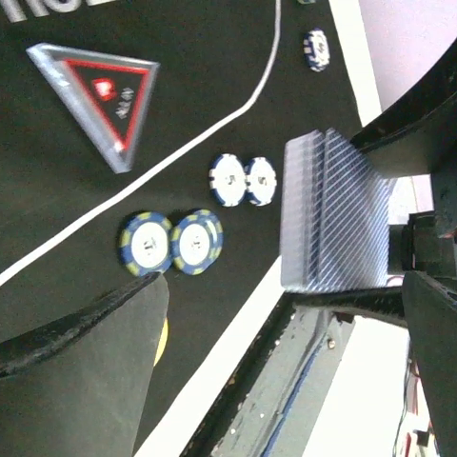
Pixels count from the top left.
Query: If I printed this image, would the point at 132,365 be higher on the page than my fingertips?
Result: No.
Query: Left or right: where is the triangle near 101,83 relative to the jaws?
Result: I'm going with left.
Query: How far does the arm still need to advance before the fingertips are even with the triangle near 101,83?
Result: 11.5 cm ahead.
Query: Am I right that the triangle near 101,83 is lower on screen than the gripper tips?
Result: No.
